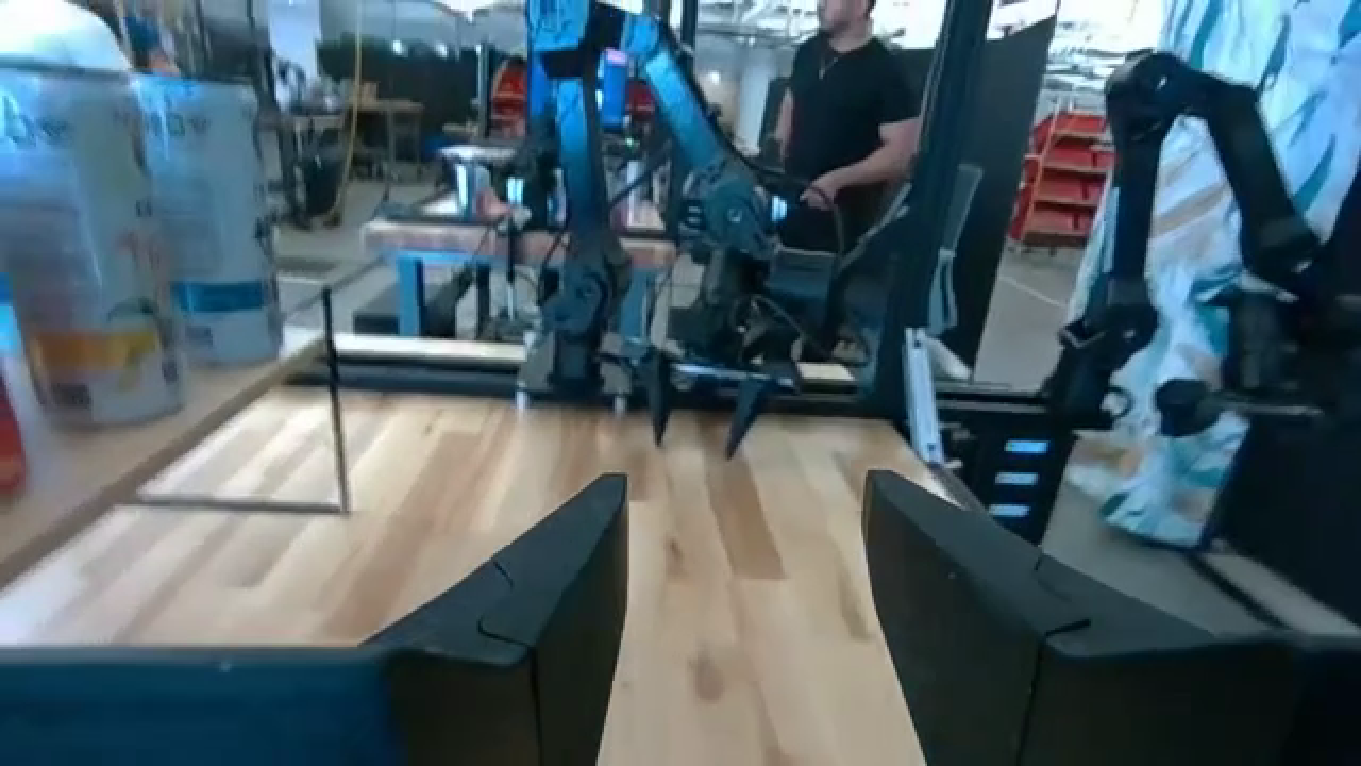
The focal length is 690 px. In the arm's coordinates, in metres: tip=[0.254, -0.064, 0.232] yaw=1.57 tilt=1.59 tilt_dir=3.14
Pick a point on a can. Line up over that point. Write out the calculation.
Can: at (77, 226)
Where the gripper would land: below the image
Offset right in the image ≈ -0.270 m
Offset up in the image ≈ 0.199 m
Image right, in the arm's axes = (cos(yaw), sin(yaw)) = (cos(1.57), sin(1.57)) = (0.001, 1.000)
Image up, in the arm's axes = (-sin(yaw), cos(yaw)) = (-1.000, 0.001)
Move = offset right * image right + offset up * image up = -0.270 * (0.001, 1.000) + 0.199 * (-1.000, 0.001) = (-0.199, -0.270) m
Target = tip + move = (0.254, -0.064) + (-0.199, -0.270) = (0.055, -0.334) m
Distance to move = sqrt((-0.199)^2 + (-0.270)^2) = 0.335 m
Lined up already (within 0.02 m)? 0.335 >= 0.02, so no
